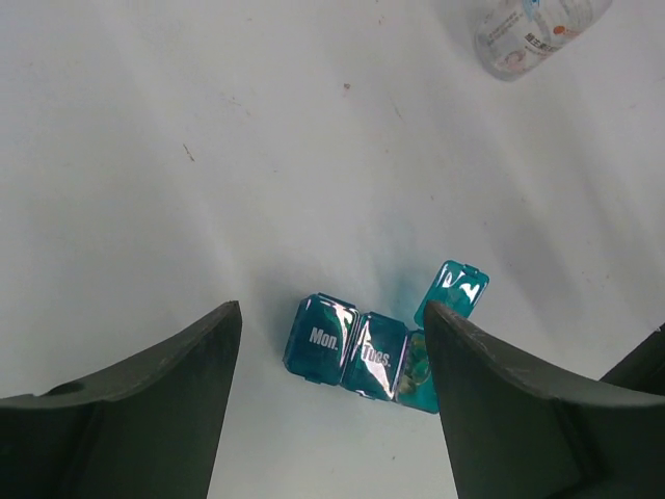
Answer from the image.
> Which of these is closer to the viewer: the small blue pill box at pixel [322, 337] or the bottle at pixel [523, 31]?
the small blue pill box
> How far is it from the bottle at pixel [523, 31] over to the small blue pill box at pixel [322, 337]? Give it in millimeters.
231 mm
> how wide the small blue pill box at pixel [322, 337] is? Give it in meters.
0.029 m
